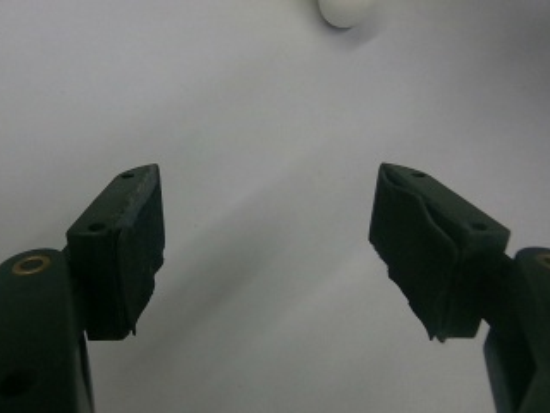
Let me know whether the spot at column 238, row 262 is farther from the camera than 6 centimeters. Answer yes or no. Yes
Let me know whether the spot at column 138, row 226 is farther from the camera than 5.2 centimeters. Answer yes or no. Yes
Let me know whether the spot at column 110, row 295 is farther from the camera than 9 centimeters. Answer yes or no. No
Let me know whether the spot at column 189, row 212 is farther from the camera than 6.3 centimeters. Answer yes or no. Yes
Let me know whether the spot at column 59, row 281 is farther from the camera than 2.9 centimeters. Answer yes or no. Yes
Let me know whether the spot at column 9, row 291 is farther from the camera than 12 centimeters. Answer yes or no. No
